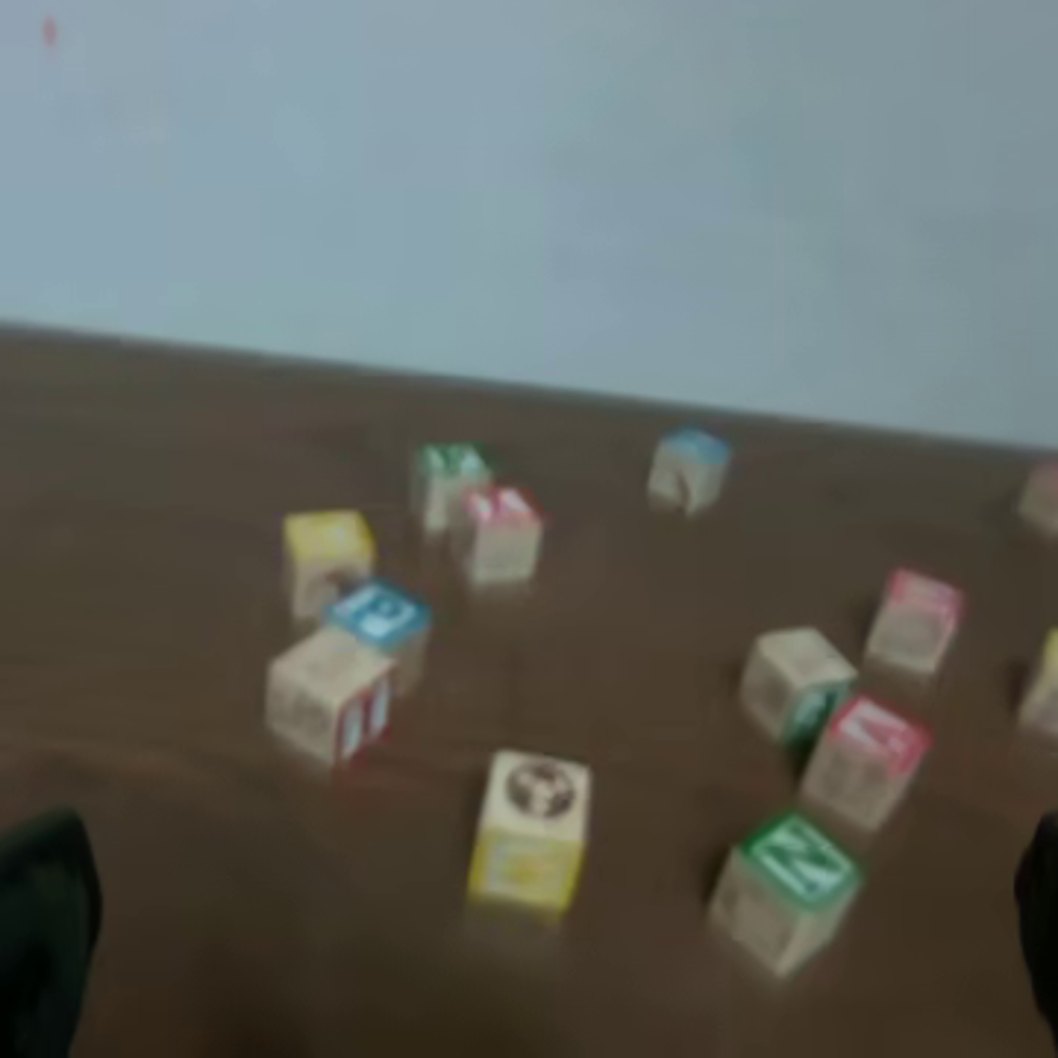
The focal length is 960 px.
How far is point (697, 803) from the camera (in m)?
0.331
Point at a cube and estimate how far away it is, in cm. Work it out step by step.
Location: (874, 747)
Opposite edges: (838, 814), (889, 712)
Apparent size = √((889 - 838)² + (814 - 712)²) = 114 px
True size ≈ 4.0 cm
Depth = focal length · true size / apparent size = 960 · 4.0 / 114 = 33.7 cm
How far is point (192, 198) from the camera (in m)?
0.546
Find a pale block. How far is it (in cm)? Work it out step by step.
Location: (330, 674)
Opposite edges: (273, 662), (384, 728)
Apparent size = √((384 - 273)² + (728 - 662)²) = 129 px
True size ≈ 4.5 cm
Depth = focal length · true size / apparent size = 960 · 4.5 / 129 = 33.5 cm
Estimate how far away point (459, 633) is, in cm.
38.9
